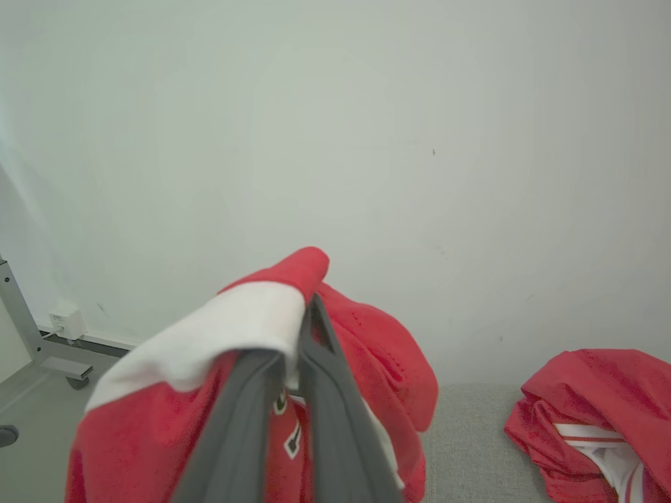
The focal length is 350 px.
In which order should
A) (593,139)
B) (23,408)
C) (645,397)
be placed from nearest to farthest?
(645,397)
(593,139)
(23,408)

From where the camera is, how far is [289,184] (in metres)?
0.653

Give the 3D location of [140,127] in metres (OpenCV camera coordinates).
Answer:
(-0.397, -0.255, 0.678)

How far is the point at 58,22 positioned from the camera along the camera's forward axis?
2.054 ft

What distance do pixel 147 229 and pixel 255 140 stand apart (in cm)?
36.1

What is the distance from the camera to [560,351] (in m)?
0.653

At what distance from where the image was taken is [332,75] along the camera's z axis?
56.6 cm

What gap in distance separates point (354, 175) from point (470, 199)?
0.194 m

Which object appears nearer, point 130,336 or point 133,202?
point 133,202

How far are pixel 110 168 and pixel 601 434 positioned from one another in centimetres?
92.7

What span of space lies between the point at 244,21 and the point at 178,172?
0.306 meters

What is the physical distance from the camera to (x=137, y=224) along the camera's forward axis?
0.780m

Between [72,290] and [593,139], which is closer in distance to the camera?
[593,139]

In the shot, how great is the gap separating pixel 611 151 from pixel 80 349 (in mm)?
1385

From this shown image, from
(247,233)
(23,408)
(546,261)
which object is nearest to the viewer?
(546,261)

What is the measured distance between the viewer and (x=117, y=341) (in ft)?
3.181

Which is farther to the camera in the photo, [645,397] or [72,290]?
[72,290]

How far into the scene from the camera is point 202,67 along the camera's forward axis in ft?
1.984

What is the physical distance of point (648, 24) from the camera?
45.6 centimetres

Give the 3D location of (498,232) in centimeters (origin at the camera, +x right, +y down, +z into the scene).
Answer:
(26.7, -3.1, 59.9)

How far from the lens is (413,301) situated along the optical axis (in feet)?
2.251

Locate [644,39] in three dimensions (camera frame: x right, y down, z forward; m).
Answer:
(0.386, -0.265, 0.463)

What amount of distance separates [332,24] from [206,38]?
21.9 centimetres
